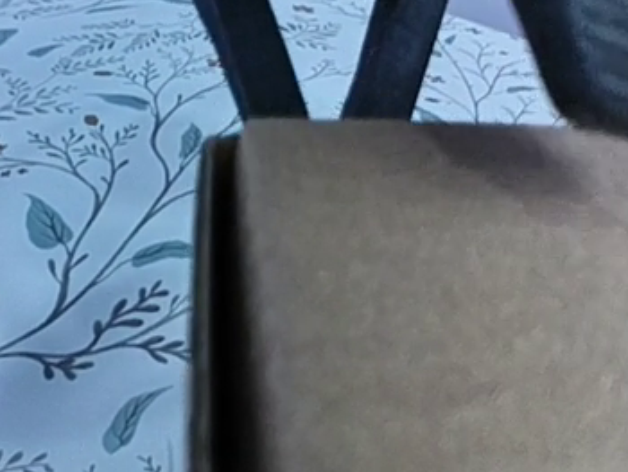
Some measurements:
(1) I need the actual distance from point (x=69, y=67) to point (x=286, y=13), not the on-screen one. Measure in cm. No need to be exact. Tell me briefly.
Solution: The distance from point (x=69, y=67) to point (x=286, y=13) is 17 centimetres.
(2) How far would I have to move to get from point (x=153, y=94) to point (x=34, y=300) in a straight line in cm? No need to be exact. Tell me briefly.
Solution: Straight-line distance, point (x=153, y=94) to point (x=34, y=300): 14 centimetres.
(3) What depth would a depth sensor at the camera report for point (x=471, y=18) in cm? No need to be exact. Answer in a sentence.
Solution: From the viewpoint of this photo, point (x=471, y=18) is 50 centimetres away.
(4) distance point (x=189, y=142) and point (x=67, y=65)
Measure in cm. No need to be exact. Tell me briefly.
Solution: The estimated distance from point (x=67, y=65) to point (x=189, y=142) is 10 centimetres.
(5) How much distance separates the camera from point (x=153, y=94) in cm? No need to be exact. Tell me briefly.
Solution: The scene depth at point (x=153, y=94) is 28 centimetres.
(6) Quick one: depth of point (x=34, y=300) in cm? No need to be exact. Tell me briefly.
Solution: Point (x=34, y=300) sits 17 centimetres from the camera.
